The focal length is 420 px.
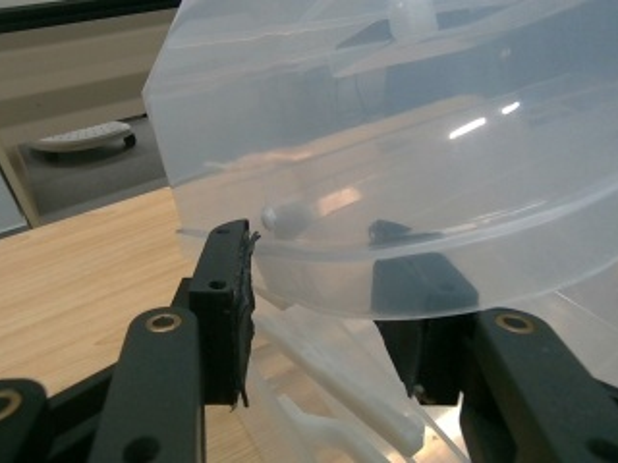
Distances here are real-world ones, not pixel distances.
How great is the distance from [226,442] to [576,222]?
0.228 meters

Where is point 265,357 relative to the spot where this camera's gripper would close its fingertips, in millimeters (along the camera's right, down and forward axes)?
(-29, 80, 175)

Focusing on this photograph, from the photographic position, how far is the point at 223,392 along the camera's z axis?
0.081 m

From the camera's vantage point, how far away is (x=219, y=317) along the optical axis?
0.077 meters

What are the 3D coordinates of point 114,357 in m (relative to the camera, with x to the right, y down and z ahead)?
(-0.138, 0.090, 0.285)

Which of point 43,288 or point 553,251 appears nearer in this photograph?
point 553,251

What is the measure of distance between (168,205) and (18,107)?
100.2 centimetres

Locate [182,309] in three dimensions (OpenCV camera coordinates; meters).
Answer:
(-0.023, 0.014, 0.073)

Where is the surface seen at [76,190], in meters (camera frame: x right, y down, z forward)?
(-0.894, -0.160, 1.529)

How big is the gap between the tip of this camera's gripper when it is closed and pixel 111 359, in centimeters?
23.4

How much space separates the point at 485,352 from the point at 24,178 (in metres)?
1.660

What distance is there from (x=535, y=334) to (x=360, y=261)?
0.032 m

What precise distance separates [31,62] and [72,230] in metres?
0.973

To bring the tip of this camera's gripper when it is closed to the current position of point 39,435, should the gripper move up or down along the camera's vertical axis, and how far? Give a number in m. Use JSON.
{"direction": "down", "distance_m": 0.020}

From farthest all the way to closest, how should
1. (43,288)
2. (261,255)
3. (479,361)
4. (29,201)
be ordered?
(29,201)
(43,288)
(261,255)
(479,361)

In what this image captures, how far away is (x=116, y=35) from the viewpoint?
1167 mm

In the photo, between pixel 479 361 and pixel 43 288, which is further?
pixel 43 288

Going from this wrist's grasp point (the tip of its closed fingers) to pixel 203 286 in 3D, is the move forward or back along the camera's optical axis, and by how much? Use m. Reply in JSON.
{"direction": "back", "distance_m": 0.036}

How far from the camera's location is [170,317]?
0.072 m

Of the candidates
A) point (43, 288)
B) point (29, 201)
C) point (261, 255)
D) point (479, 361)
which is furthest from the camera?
point (29, 201)

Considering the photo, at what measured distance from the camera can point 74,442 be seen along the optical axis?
0.194ft

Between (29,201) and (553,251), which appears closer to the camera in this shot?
(553,251)

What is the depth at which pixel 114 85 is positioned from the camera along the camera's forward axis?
1.229 meters

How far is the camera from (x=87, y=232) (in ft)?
1.300

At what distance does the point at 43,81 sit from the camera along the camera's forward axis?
111.3 centimetres

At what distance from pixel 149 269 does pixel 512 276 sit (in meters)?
0.331

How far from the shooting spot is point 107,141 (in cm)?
171.7
